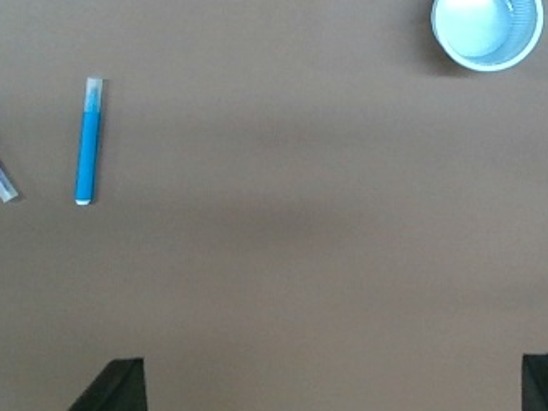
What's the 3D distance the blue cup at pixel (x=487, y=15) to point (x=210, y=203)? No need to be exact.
Approx. 34 cm
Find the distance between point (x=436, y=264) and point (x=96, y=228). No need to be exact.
Approx. 36 cm
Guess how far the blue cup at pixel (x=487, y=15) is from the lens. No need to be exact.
Approx. 58 cm
